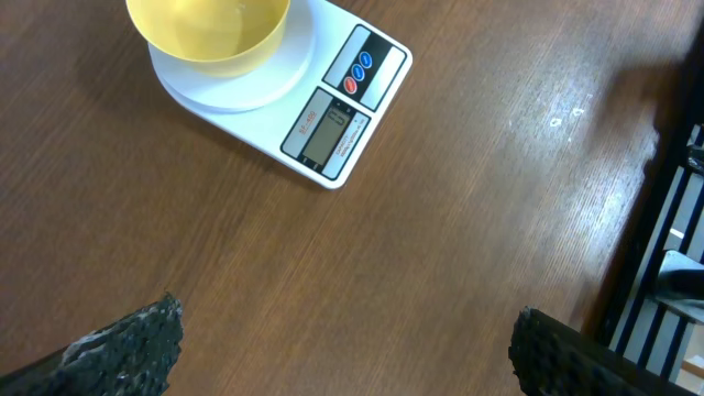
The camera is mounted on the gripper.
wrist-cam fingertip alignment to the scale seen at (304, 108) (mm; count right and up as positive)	[-42, +6]
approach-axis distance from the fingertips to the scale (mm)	243
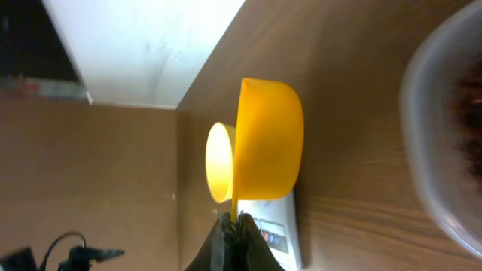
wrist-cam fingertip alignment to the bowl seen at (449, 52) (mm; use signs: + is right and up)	[+102, +59]
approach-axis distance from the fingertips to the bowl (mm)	53
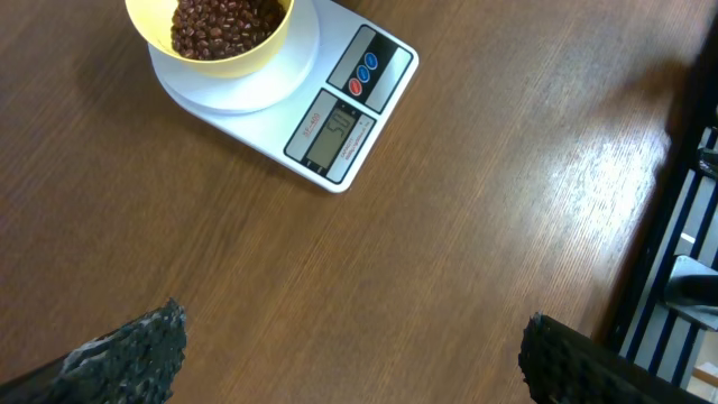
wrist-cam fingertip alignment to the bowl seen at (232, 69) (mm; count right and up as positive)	[-93, +43]
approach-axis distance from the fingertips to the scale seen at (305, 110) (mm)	243
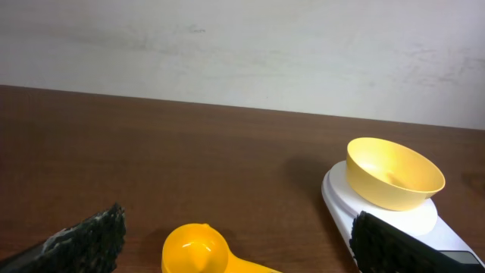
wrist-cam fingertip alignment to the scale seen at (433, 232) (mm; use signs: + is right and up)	[+243, -172]
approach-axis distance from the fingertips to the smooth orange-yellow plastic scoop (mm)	90
